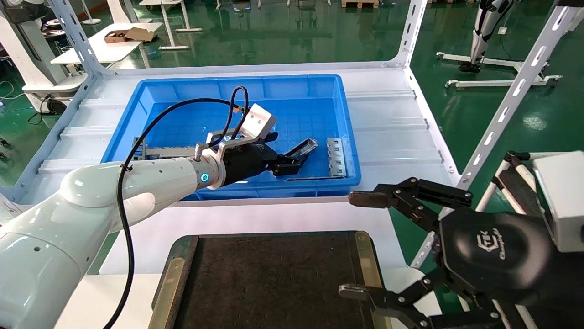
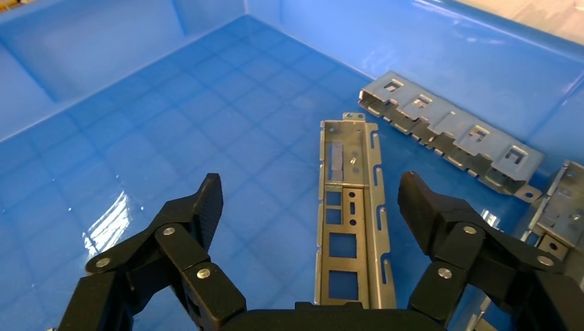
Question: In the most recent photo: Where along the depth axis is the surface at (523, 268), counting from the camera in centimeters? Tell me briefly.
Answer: Maybe 9.5 cm.

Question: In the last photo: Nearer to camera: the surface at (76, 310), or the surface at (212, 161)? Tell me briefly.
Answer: The surface at (76, 310) sits closer.

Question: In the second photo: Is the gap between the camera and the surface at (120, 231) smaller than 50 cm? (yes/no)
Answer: yes

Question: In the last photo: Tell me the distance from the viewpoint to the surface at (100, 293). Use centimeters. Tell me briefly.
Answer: About 8.3 cm from the camera.

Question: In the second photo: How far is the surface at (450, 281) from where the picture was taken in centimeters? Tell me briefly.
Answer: Its depth is about 8.5 cm.

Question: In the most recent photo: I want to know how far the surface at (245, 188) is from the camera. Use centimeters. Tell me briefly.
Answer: It's roughly 23.3 cm from the lens.

